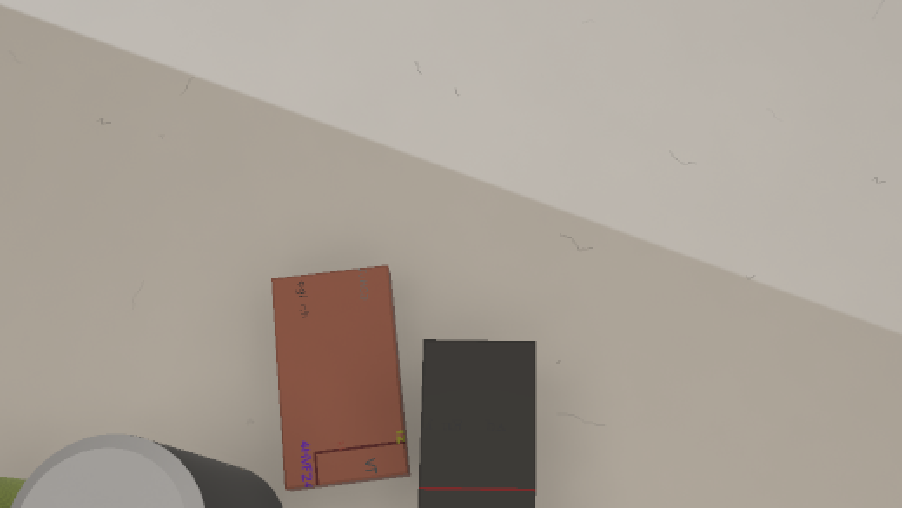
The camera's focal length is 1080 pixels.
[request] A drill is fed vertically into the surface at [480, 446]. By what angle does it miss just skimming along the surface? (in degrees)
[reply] 90
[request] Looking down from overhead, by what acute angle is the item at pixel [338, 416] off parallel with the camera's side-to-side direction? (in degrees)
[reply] 83
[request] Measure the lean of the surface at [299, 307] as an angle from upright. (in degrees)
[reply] 90
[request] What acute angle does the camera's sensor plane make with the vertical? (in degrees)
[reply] 75
